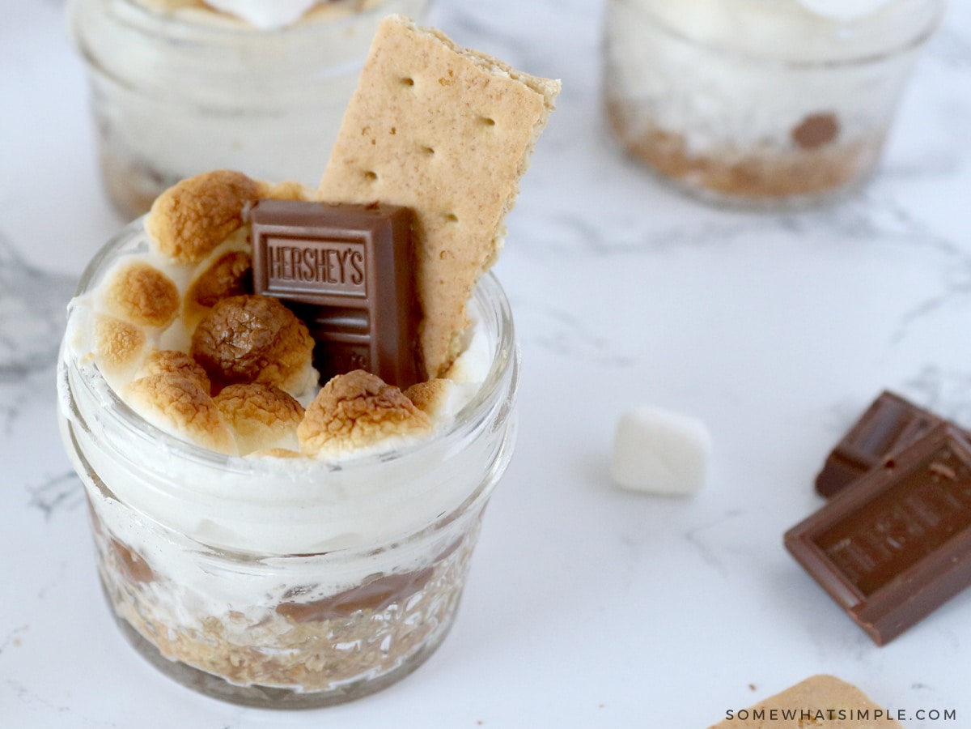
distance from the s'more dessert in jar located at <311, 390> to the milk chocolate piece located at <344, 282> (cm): 2.1
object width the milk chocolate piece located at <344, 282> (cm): 2.3
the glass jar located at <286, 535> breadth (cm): 8.0
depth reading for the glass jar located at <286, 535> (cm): 27.7
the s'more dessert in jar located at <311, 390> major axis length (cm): 11.1
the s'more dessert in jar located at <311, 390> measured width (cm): 7.3
